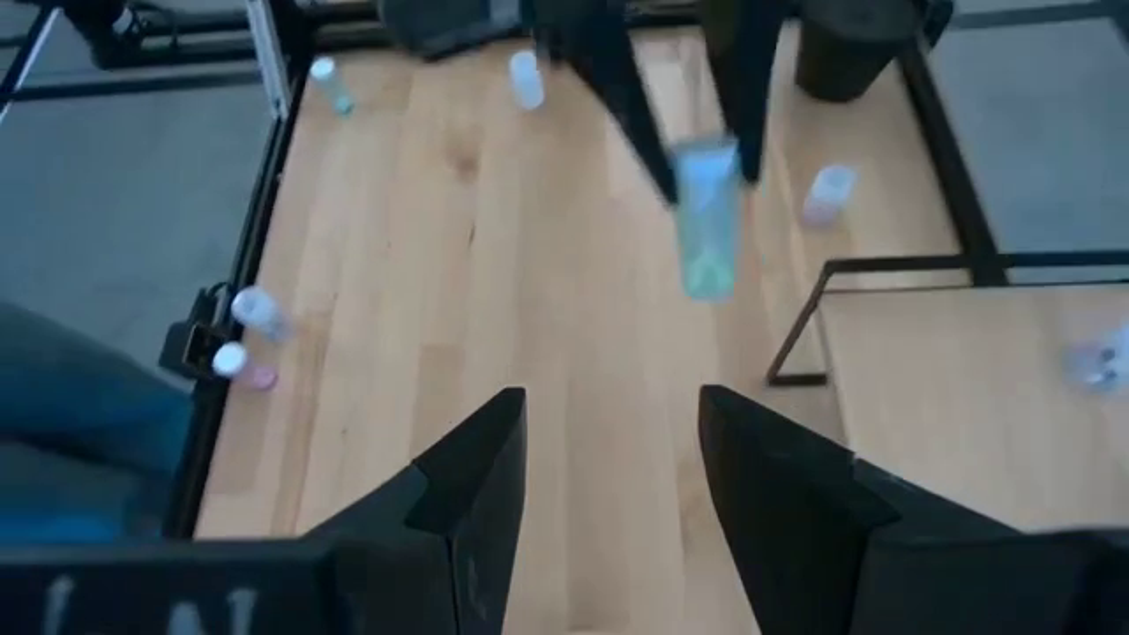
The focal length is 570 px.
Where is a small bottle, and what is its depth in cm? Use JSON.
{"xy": [233, 364], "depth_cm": 49.7}
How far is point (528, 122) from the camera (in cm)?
66.1
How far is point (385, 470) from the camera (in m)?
0.507
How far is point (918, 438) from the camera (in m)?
0.337
